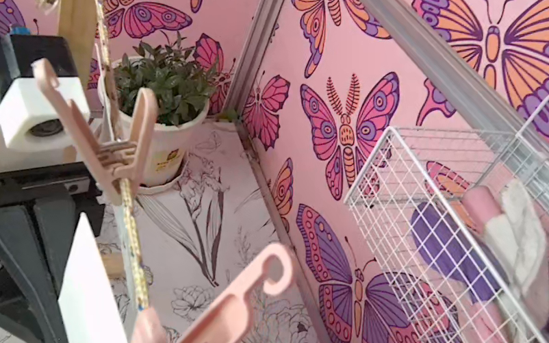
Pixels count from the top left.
Prompt: Give me the difference in range between the spot at pixel (270, 136) and the spot at pixel (7, 222), the first being farther. In centimetres, please. Tell me briefly.
Response: Roughly 65.6 cm.

Prompt: So how far away from us is the spot at pixel (332, 192) in this picture (centimetres)? Tell me briefly.
Response: Close to 72.1 cm.

Prompt: What depth would a depth sensor at the camera report for the spot at pixel (212, 5) (centimetres)? Answer in a sentence.
Response: The depth is 82.2 cm.

